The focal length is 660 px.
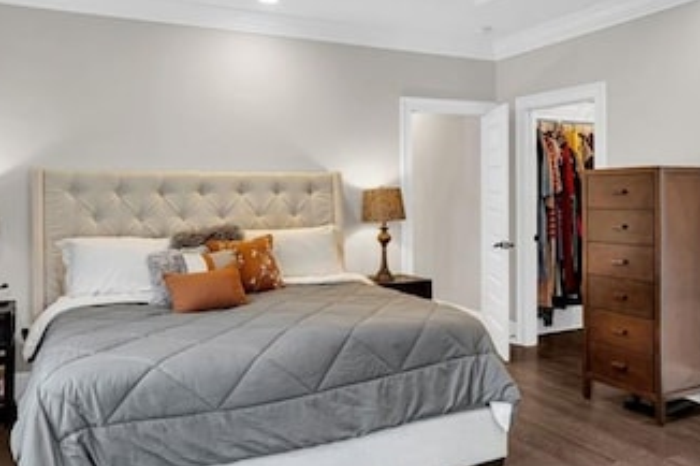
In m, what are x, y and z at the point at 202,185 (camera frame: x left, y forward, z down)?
(0.99, 4.52, -0.33)

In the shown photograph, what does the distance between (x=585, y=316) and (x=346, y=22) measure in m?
2.72

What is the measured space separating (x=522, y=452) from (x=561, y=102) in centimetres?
269

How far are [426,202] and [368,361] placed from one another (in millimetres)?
3616

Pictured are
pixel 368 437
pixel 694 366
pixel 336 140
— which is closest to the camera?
pixel 368 437

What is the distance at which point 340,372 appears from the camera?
2.80 meters

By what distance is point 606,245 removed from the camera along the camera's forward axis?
4.00 m

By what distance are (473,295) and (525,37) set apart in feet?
7.66

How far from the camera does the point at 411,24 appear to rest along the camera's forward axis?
502 cm

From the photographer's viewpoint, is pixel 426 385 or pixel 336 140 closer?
pixel 426 385

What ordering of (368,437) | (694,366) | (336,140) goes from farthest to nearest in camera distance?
(336,140) → (694,366) → (368,437)

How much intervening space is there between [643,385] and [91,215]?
345 centimetres

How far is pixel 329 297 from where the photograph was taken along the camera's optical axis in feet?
11.9

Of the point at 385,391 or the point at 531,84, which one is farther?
the point at 531,84

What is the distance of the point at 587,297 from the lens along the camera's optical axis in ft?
13.7

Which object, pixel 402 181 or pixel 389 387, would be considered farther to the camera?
pixel 402 181

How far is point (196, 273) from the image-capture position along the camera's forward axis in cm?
351

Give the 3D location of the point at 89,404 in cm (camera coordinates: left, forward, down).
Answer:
(91, 238, 59)

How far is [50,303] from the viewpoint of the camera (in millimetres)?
4064

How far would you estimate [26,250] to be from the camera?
413 centimetres

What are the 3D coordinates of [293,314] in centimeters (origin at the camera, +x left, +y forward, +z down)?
(26, 315, 38)

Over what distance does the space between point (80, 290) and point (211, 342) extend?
149 centimetres

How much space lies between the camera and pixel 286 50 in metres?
4.83
